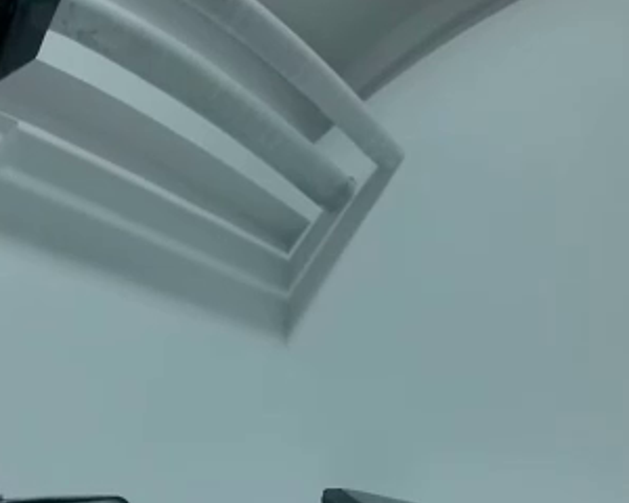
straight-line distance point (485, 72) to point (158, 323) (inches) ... 46.2
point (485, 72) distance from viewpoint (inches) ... 35.5
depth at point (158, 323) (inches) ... 28.4
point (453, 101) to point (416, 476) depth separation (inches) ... 18.1
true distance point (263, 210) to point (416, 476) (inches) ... 37.5
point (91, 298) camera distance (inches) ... 25.0
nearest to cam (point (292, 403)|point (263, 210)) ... point (292, 403)
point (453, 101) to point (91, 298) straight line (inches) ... 44.1
